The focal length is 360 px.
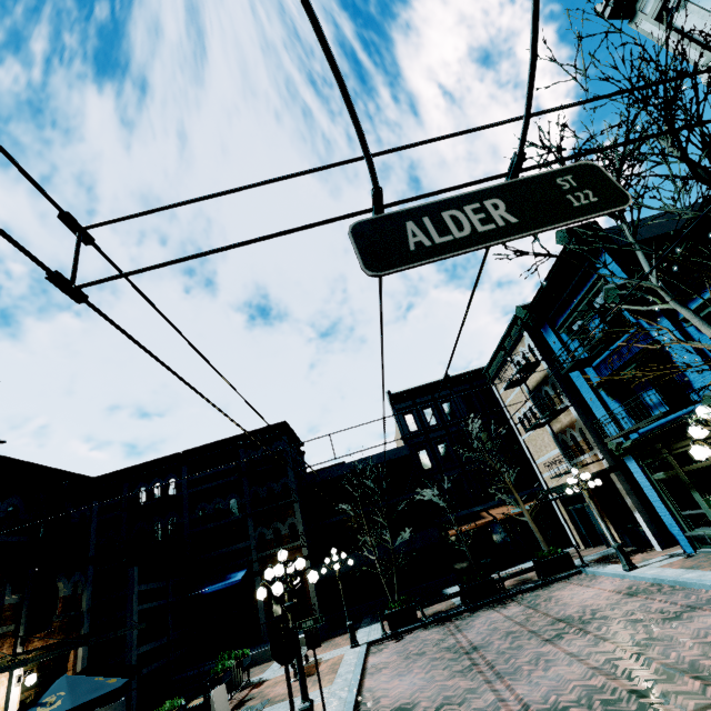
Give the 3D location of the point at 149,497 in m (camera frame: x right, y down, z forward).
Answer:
(-13.72, 9.43, 23.67)

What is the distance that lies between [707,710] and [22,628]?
18733 millimetres

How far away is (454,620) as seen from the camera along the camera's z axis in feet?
47.1

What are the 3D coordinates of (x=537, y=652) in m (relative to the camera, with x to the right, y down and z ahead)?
(4.53, 7.41, 8.87)

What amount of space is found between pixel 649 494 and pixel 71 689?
61.9 ft

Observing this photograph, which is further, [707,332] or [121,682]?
[121,682]

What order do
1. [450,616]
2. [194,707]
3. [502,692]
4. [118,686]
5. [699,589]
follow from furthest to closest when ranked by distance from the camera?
[450,616] > [194,707] > [699,589] > [118,686] > [502,692]

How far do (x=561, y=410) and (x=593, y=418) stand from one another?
4.46 feet

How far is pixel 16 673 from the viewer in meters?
11.8

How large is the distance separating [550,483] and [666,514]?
29.1ft

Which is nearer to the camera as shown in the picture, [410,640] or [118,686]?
[118,686]

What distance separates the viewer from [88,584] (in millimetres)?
15539

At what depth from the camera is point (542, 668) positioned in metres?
7.97

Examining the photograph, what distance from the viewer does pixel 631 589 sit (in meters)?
11.3

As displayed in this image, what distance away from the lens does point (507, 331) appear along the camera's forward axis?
2100cm

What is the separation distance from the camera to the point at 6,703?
37.3ft

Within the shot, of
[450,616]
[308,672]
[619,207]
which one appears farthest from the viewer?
[450,616]

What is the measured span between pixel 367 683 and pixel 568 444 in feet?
48.6

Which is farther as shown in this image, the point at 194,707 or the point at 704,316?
the point at 194,707

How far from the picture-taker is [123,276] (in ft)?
7.29

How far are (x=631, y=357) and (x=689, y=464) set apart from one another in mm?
3922

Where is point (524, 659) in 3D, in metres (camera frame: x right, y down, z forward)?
(4.15, 7.44, 8.70)

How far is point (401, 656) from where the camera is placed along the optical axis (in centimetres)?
1205
